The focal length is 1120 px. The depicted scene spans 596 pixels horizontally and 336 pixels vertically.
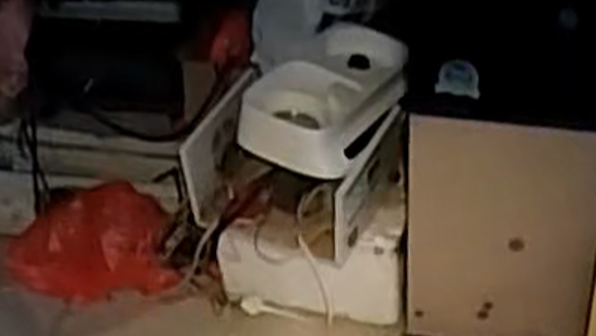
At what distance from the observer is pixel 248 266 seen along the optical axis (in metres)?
1.706

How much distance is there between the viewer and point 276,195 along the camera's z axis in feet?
5.258

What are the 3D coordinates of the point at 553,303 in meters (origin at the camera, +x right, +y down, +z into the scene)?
(0.366, 0.195, 1.584)

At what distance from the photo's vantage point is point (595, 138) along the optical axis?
1.402 metres

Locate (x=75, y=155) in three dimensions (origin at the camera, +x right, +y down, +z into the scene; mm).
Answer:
(-370, -20, 1921)

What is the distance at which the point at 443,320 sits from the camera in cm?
164.2

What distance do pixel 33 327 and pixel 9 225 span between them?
204 millimetres

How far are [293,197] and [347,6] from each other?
0.281 meters

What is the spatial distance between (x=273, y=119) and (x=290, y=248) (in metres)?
0.217

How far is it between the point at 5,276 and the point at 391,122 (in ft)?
2.523

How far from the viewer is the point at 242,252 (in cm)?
169.4

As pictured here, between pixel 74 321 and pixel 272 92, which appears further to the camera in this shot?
pixel 74 321

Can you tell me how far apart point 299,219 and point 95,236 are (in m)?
0.350

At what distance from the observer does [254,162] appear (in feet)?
5.242

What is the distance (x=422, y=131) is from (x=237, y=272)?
1.390 feet

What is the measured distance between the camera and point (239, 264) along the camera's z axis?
1.714 metres

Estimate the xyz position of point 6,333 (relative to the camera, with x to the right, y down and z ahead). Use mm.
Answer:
(-453, 260, 1781)

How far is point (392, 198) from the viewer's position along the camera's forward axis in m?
1.626

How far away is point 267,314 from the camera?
1.748 meters
